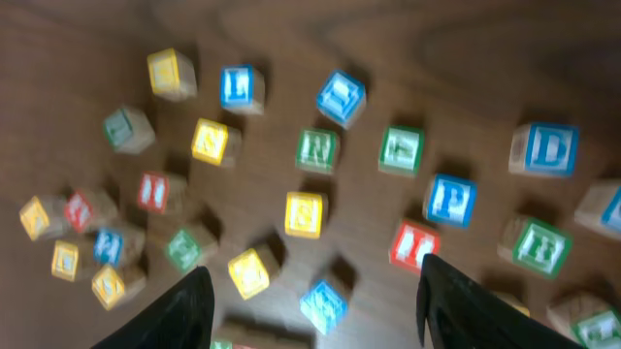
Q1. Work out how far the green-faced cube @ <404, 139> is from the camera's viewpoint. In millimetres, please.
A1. Somewhere near 242 mm.

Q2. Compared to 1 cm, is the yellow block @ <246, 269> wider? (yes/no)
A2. Yes.

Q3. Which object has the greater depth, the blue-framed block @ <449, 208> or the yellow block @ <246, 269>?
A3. the yellow block

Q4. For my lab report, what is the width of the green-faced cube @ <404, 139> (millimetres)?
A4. About 30 mm across.

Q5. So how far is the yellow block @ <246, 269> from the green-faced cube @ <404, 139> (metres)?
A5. Straight line: 0.168 m.

